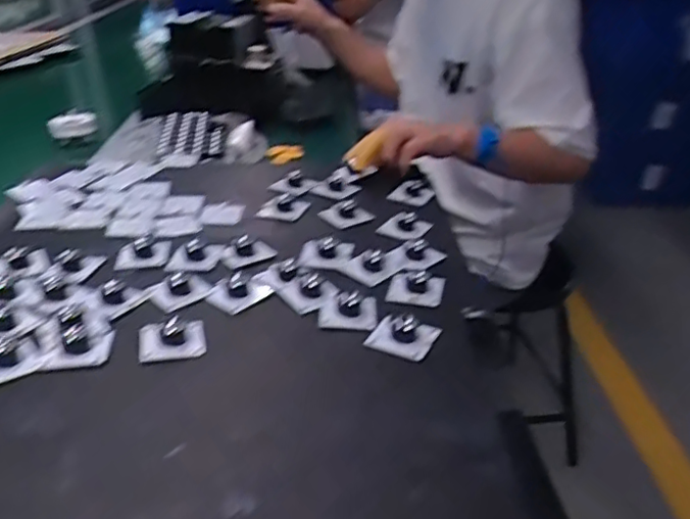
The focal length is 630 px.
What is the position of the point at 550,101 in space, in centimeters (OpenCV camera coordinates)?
(27.7, -21.2, 84.6)

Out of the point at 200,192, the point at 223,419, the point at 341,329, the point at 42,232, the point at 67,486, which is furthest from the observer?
the point at 200,192

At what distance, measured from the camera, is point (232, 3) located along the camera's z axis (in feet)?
3.89

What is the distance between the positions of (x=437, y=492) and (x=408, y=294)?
20.5cm

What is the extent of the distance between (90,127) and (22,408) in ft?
2.31

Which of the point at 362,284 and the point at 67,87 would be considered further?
the point at 67,87

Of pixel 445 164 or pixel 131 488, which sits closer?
pixel 131 488

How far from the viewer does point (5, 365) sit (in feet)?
1.41

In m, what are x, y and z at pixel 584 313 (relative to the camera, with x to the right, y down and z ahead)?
(0.646, 0.145, 1.697)

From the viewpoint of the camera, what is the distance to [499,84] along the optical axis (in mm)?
899

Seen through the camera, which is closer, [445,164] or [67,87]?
[445,164]

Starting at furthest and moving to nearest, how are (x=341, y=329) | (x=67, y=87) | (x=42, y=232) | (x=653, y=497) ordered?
(x=67, y=87) > (x=653, y=497) > (x=42, y=232) > (x=341, y=329)

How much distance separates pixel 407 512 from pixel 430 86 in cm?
82.9

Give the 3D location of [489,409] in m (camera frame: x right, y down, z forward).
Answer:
(0.098, 0.101, 0.427)

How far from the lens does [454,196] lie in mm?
1061

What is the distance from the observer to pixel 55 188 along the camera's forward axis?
730 mm

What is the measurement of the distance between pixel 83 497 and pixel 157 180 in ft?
1.57

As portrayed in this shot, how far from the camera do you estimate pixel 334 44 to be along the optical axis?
1283 mm

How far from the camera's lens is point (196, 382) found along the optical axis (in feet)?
1.37

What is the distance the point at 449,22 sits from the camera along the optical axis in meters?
0.94

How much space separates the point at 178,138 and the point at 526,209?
55.8 centimetres

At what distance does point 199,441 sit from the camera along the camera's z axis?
0.37m

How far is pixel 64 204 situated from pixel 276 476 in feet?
1.56
